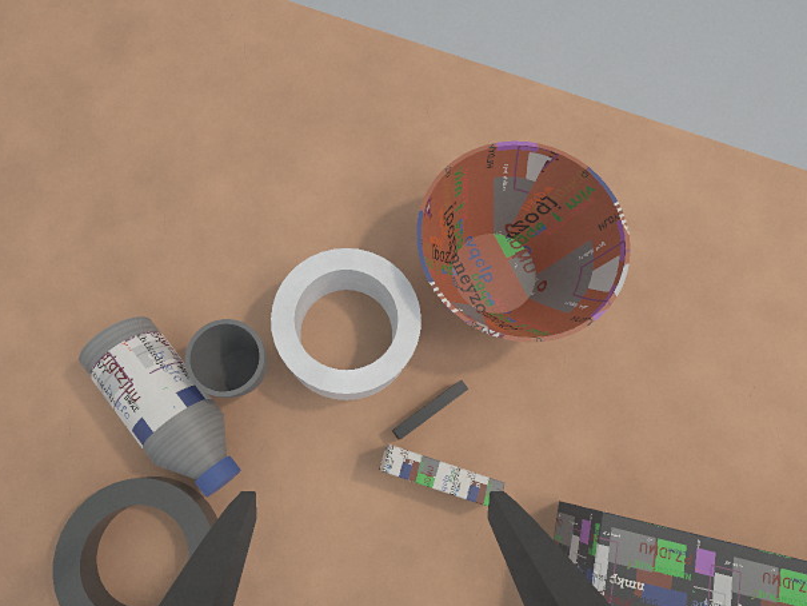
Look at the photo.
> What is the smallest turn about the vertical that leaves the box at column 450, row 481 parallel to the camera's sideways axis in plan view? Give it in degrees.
17 deg
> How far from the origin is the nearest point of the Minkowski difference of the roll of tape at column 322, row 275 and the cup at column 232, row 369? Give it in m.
0.008 m
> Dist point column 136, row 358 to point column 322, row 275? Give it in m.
0.143 m
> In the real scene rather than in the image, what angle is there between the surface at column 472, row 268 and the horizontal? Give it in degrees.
0 deg
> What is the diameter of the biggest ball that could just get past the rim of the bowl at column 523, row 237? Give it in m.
0.145 m
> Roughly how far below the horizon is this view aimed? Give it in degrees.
72 deg
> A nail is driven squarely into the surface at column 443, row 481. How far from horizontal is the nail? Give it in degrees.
90 deg
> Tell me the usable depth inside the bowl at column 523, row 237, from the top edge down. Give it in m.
0.072 m
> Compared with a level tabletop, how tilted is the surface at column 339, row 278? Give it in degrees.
90 deg
